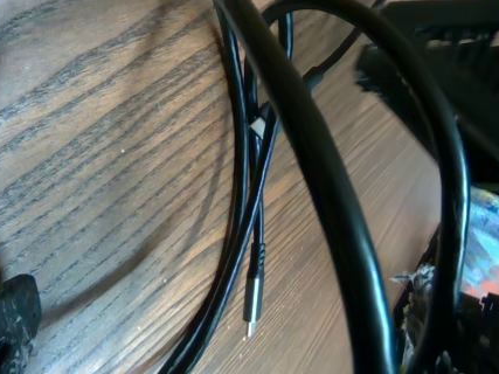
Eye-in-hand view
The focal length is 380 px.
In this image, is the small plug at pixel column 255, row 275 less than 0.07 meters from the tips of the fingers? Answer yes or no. no
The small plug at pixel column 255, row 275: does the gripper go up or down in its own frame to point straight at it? down
